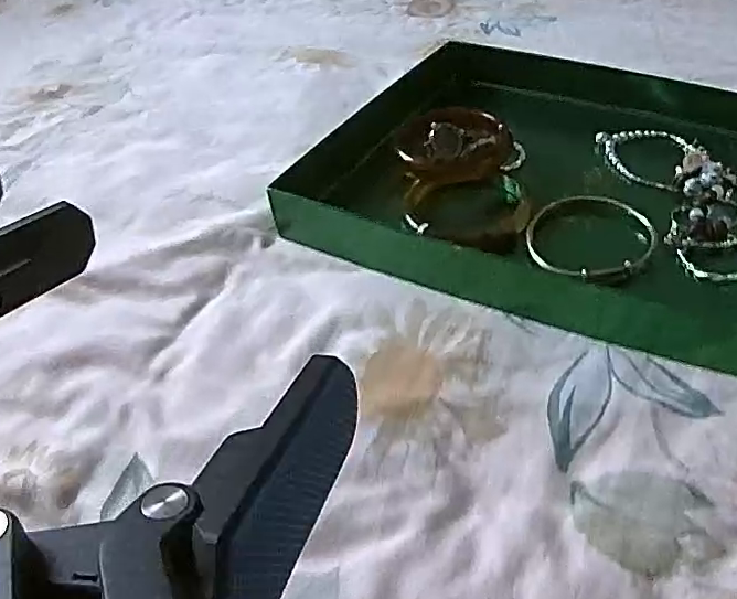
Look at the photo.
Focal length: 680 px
1. Who is nearer to the camera, the surface at (x=692, y=434) or the surface at (x=502, y=171)?
the surface at (x=692, y=434)
2. Who is nearer to the camera, the surface at (x=427, y=305) or the surface at (x=249, y=488)?
the surface at (x=249, y=488)
3. Who is nearer to the camera, the surface at (x=516, y=79) or the surface at (x=383, y=257)?
the surface at (x=383, y=257)
4. Compute the depth of the surface at (x=234, y=594) in camera coordinates. [millimeters]
roughly 79 mm
5. Determine the distance from the surface at (x=234, y=594) to the surface at (x=383, y=257). [millimeters]
roughly 283 mm
